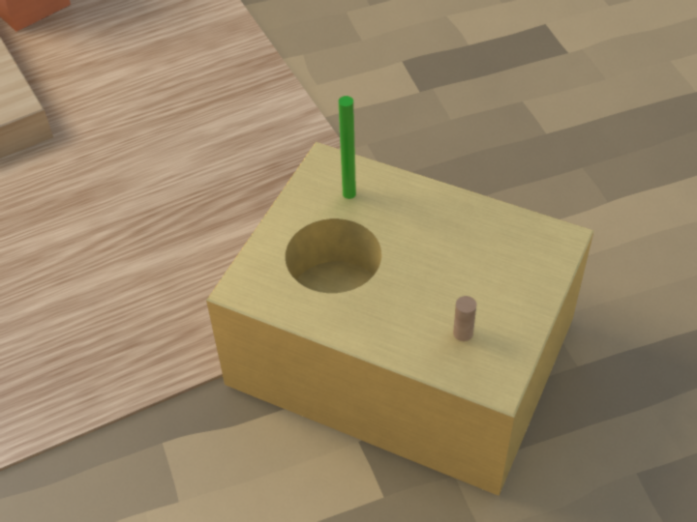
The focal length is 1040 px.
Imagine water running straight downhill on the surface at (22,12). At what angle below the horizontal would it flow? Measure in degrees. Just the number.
90
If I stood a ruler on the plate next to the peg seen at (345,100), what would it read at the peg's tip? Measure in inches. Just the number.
1.5
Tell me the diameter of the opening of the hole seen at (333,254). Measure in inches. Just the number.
1.1
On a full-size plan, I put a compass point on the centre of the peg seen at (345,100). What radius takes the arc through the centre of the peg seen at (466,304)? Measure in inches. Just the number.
2.4
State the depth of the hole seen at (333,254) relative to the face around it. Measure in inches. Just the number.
0.8
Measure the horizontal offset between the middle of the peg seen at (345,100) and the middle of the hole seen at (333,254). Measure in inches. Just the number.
1.0
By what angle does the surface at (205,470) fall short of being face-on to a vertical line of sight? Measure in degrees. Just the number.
0
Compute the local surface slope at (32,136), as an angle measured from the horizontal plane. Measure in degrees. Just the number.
90
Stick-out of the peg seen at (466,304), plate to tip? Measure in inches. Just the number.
0.5
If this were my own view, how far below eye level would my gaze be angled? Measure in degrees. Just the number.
51
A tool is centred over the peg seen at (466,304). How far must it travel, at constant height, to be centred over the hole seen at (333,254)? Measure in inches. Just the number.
1.8
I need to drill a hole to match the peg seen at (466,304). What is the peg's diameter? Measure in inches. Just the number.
0.2
